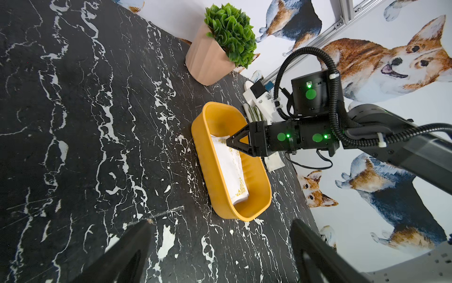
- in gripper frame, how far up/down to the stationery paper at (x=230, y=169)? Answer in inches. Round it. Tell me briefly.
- Go 5 inches down.
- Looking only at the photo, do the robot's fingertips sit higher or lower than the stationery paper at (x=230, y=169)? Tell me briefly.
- The robot's fingertips are lower in the photo.
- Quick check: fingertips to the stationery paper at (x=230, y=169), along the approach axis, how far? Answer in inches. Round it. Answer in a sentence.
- Ignoring sideways offset, the stationery paper at (x=230, y=169) is ahead of the fingertips along the approach axis by 9 inches.
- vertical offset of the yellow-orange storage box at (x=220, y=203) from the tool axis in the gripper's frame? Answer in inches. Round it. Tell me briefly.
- You'd move 6 inches down.
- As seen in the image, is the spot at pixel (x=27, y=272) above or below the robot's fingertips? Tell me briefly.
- The spot at pixel (x=27, y=272) appears below the robot's fingertips in the image.
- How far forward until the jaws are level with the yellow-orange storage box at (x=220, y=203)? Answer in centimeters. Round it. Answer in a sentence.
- The forward distance from the fingertips along the gripper's pointing direction to the yellow-orange storage box at (x=220, y=203) is 15 centimeters.
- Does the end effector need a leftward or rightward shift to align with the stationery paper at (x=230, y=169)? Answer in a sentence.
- Measured against the claw, the stationery paper at (x=230, y=169) lies right.
